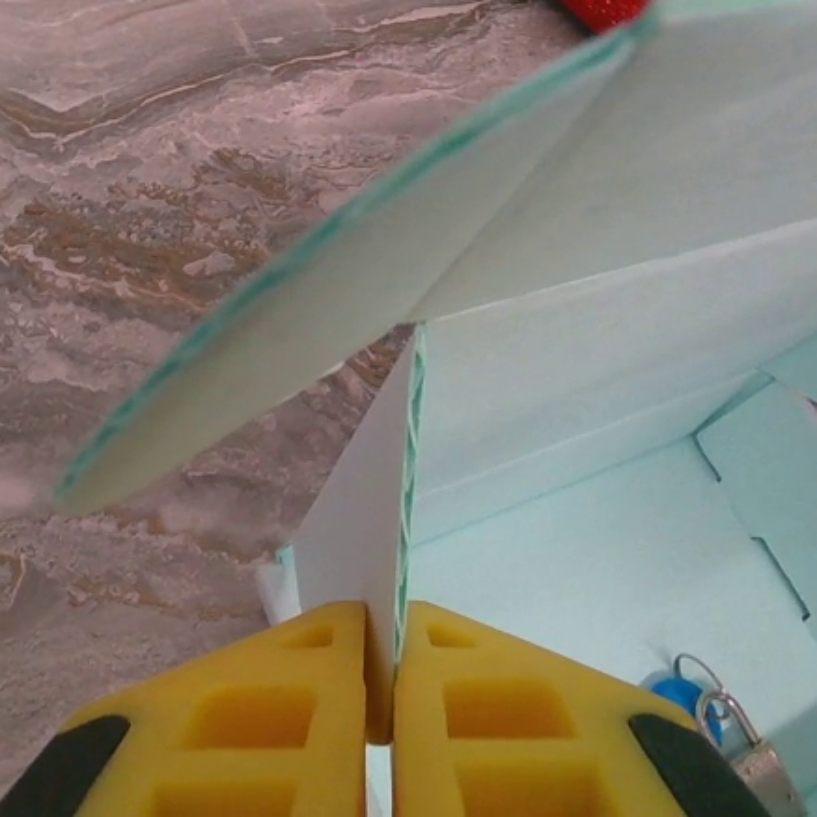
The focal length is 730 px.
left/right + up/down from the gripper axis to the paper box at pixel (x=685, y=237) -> right: 0.038 metres, up: 0.048 metres
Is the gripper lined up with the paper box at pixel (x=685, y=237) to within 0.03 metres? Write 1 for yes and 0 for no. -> 0
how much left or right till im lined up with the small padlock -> right: 0.100 metres
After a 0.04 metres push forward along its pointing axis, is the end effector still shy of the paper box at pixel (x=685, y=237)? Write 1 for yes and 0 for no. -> 0
